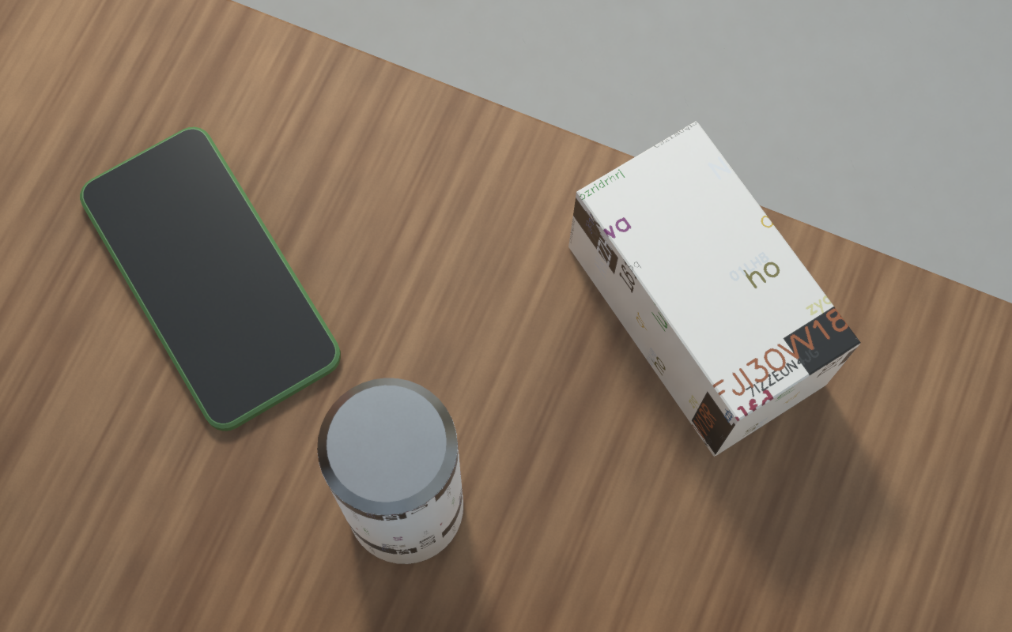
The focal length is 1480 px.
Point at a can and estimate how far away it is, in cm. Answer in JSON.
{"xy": [394, 468], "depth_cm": 55.2}
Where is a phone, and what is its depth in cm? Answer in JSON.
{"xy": [209, 278], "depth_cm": 70.8}
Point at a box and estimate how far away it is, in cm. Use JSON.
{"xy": [708, 287], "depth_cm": 64.2}
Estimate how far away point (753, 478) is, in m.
0.689
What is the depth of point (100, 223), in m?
0.716
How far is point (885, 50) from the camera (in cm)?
157.5
